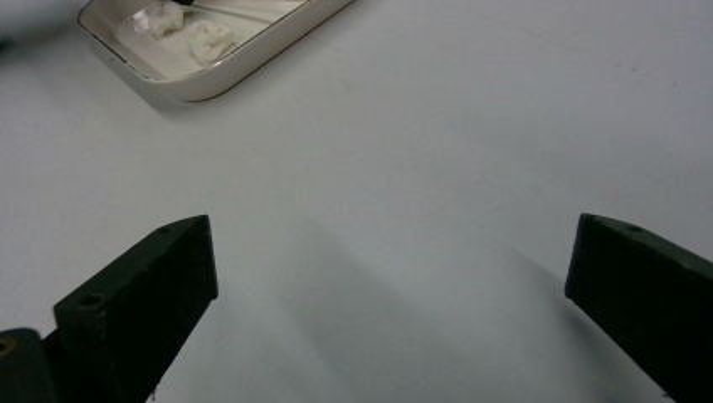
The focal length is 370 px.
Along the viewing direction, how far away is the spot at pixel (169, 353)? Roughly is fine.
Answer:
7 centimetres
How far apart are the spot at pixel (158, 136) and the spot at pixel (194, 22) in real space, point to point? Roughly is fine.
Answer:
10 centimetres
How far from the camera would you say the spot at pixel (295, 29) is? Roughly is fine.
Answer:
19 centimetres
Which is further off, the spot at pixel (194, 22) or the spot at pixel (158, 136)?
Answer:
The spot at pixel (194, 22)
